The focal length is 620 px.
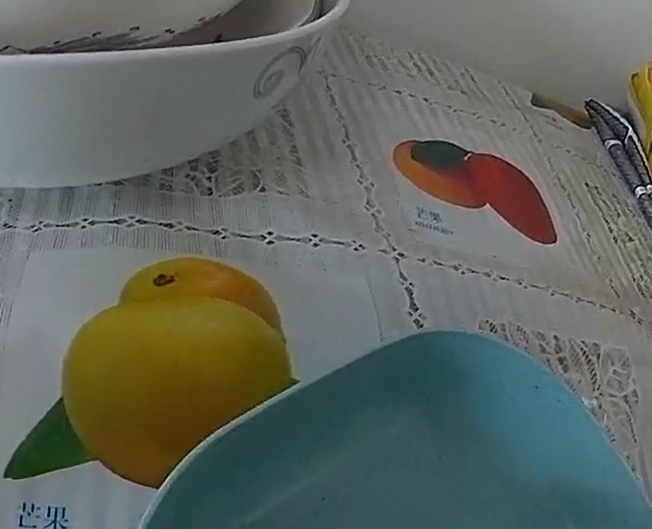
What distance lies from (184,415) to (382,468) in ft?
0.167

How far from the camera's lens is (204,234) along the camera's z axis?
18.1 centimetres

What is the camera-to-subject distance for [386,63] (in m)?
0.316

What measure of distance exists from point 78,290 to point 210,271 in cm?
3.5

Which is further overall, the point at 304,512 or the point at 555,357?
the point at 555,357

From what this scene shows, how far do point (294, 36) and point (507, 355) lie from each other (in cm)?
9.7

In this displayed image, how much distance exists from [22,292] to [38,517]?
0.200ft

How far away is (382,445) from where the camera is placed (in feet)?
0.497

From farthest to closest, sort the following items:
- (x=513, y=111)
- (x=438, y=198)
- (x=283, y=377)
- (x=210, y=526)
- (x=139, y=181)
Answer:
(x=513, y=111) → (x=438, y=198) → (x=139, y=181) → (x=283, y=377) → (x=210, y=526)

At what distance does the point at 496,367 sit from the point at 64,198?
13.5 centimetres

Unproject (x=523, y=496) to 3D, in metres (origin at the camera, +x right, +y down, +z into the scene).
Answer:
(0.059, 0.061, 0.161)

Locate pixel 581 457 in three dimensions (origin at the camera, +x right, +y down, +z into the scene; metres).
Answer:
(0.075, 0.049, 0.160)

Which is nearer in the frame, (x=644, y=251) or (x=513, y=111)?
(x=644, y=251)

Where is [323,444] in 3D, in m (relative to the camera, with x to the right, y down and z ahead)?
(0.000, 0.042, 0.141)

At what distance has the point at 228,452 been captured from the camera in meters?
0.119

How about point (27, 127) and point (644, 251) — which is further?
point (644, 251)

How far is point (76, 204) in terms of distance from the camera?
6.95 inches

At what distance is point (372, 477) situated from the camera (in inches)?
5.73

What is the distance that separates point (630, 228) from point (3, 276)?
300 millimetres

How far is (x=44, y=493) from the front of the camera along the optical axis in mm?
118

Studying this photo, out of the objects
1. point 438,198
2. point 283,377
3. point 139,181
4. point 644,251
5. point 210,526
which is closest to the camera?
point 210,526

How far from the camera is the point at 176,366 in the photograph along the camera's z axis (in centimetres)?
14.5

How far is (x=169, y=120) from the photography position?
0.147 metres
